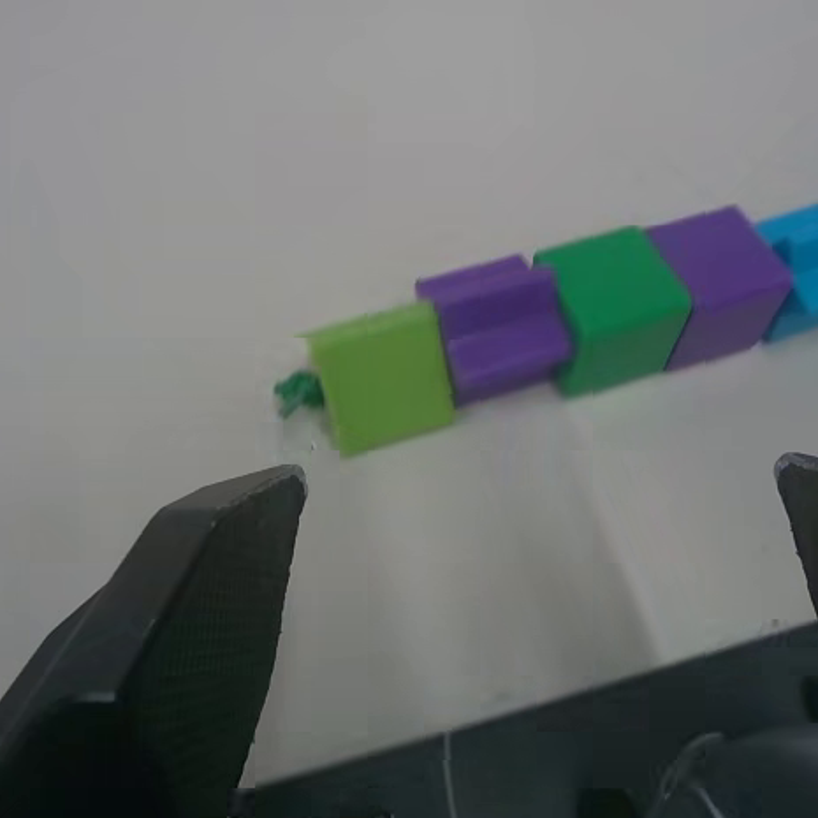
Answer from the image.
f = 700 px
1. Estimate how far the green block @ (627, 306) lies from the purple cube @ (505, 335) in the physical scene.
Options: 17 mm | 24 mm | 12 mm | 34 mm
34 mm
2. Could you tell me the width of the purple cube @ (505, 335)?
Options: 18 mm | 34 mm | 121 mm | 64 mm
34 mm
